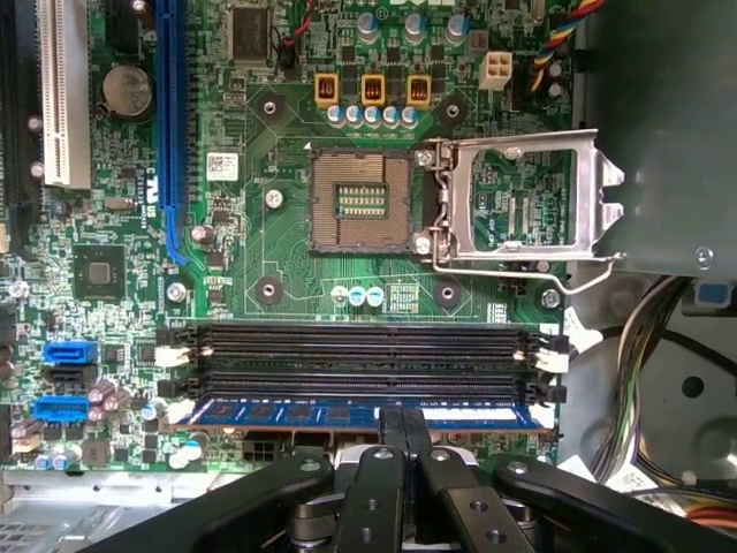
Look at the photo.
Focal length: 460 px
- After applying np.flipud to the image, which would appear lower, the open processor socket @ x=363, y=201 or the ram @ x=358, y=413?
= the open processor socket
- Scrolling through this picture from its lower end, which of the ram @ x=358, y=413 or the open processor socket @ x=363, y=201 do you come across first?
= the ram
